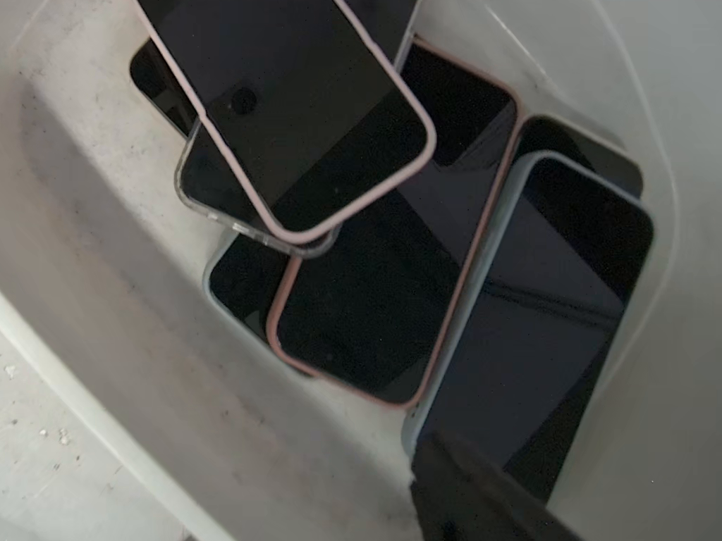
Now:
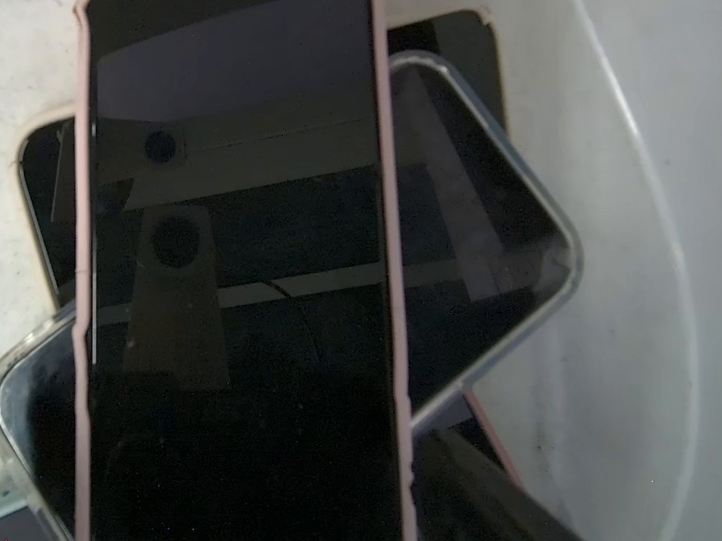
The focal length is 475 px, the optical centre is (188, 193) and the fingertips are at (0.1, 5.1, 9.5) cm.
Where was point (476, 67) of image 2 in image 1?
out of view
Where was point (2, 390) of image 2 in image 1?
[183, 187]
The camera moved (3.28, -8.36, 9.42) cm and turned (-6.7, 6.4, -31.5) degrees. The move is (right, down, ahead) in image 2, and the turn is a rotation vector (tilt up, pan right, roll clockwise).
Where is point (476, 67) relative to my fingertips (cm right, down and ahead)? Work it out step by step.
Same point in image 1: out of view, so can't triangulate
Depth ≈ 15.5 cm
Right of the camera ≈ 9.4 cm
Down from the camera ≈ -3.8 cm
Offset = (right, down, depth) - fingertips = (9.4, -3.8, 15.5) - (0.1, 5.1, 9.5) = (9.3, -8.9, 6.0) cm
Would the fingertips close on that exact spot? no
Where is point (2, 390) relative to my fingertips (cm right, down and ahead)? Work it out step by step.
Same point in image 1: (183, 187)
Lens distortion: small
With the camera's turn undone = (183, 187) rotated by (6.7, -6.4, 31.5) degrees = (151, 117)
Disparity in y = 117 - 390 = -273 px
Pixels from centre = 117 - 193 = -76 px
Depth = (focal length × move down - pixels from centre × move ahead) / disparity = (475 × (-8.36) - (-76) × 9.42) / (-273) = (-3971 - (-715.92)) / (-273) = -3255.08 / (-273) = 11.9 cm
Right of the camera ≈ -4.7 cm
Down from the camera ≈ 4.6 cm
Offset = (right, down, depth) - fingertips = (-4.7, 4.6, 11.9) - (0.1, 5.1, 9.5) = (-4.8, -0.5, 2.4) cm
Would the fingertips close on that exact spot? no
